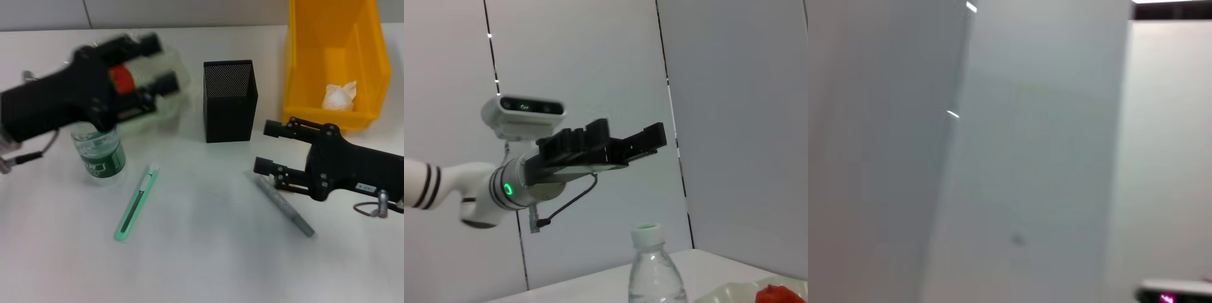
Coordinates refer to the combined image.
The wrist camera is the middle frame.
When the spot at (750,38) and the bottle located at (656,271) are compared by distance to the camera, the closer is the bottle located at (656,271).
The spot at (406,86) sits 31.0 in from the camera.
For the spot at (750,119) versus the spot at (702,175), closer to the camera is the spot at (750,119).
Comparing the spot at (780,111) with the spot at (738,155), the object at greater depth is the spot at (738,155).
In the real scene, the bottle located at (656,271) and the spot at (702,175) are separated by 20.7 in, point to point.
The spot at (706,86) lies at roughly 32.3 in from the camera.
